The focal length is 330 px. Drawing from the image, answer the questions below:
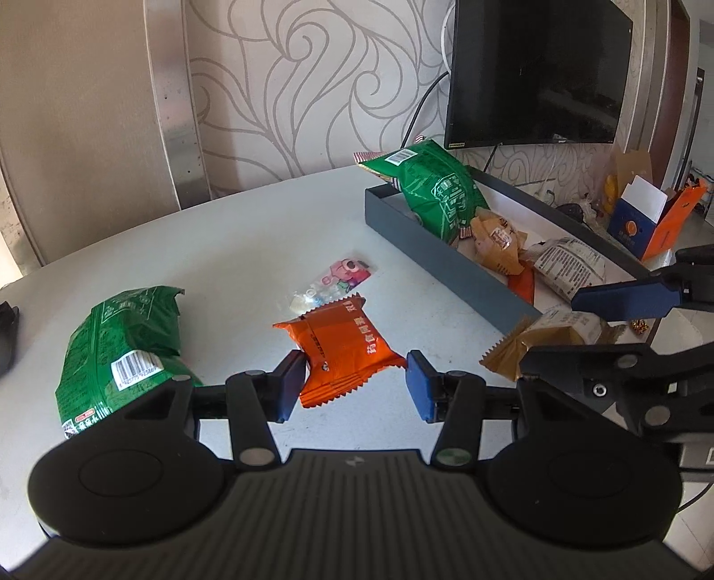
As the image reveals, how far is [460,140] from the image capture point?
622 millimetres

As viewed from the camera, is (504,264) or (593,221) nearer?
(504,264)

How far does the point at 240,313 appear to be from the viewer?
26.0 cm

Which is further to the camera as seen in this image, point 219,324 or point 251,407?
point 219,324

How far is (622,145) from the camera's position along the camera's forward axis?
1.183 metres

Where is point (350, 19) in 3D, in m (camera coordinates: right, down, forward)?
(-0.012, -0.451, 0.450)

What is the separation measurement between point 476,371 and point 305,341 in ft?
0.436

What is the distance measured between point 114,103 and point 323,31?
35.4cm

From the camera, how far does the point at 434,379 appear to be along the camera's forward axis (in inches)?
4.29

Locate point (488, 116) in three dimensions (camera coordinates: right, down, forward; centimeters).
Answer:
(28.1, -34.6, 61.3)

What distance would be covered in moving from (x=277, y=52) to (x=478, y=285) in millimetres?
477

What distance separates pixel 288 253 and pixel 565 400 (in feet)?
0.934

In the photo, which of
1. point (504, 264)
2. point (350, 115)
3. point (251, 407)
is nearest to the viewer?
point (251, 407)

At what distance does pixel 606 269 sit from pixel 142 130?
62.0 centimetres

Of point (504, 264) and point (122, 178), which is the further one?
point (122, 178)

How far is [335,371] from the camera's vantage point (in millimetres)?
142

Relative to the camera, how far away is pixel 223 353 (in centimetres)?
22.8

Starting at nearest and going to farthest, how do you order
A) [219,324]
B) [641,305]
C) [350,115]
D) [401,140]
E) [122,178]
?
[641,305] → [219,324] → [122,178] → [350,115] → [401,140]

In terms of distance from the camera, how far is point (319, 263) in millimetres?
312

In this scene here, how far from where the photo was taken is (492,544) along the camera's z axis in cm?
3.4

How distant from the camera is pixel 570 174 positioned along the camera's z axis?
3.478 ft

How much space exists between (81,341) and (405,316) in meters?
0.244

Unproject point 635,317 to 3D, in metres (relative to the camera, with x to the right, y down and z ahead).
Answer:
(0.130, 0.019, 0.113)
